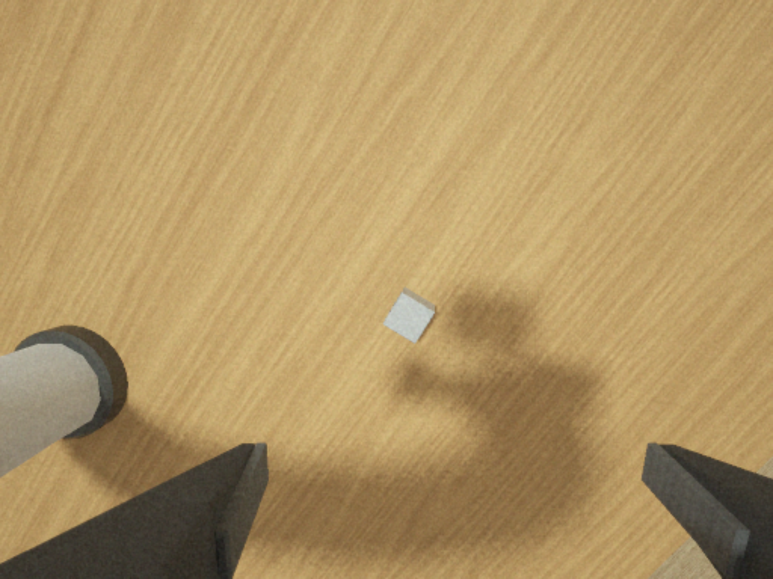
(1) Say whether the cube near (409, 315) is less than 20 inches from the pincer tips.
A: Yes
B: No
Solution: A: Yes
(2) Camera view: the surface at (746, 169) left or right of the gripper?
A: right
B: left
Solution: A: right
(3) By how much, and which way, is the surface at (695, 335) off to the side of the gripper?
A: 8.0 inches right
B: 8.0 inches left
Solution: A: 8.0 inches right
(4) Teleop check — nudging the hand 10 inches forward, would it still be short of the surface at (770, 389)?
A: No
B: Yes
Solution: A: No
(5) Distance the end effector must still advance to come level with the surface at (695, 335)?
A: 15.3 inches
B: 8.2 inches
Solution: B: 8.2 inches
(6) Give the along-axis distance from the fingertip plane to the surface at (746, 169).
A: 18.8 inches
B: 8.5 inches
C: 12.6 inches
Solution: B: 8.5 inches
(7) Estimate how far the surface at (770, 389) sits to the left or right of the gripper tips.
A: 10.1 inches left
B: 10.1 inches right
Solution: B: 10.1 inches right
